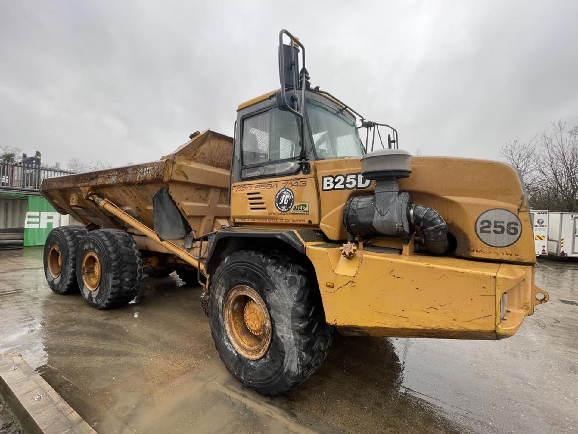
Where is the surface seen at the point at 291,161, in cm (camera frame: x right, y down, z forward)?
(2, -53, 284)

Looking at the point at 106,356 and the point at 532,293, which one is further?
the point at 106,356

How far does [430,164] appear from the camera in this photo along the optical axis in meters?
2.21

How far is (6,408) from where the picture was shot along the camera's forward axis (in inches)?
94.7

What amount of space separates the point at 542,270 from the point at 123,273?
1198 cm

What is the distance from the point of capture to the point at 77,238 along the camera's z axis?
545 centimetres

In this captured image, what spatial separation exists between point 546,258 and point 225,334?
15.0 metres

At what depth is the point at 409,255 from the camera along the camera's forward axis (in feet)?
6.89

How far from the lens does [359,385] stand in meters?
2.85

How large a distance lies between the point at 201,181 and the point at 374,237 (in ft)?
9.45

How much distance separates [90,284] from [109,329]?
1.39 m

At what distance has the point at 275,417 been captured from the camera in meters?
2.35

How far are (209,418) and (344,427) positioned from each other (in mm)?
1045

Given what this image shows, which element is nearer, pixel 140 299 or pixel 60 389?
pixel 60 389

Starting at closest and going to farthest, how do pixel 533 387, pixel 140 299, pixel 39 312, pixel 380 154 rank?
1. pixel 380 154
2. pixel 533 387
3. pixel 39 312
4. pixel 140 299

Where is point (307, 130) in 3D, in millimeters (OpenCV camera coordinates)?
(168, -803, 2754)

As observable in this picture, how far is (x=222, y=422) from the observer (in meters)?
2.28

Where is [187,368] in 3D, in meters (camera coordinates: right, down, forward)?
(-1.03, 1.54, 3.03)

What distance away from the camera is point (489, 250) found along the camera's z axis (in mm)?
2010

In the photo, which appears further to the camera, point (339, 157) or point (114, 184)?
point (114, 184)

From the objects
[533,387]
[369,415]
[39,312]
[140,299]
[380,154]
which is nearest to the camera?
[380,154]

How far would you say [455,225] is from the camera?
6.97ft

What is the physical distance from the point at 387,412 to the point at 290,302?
4.07ft
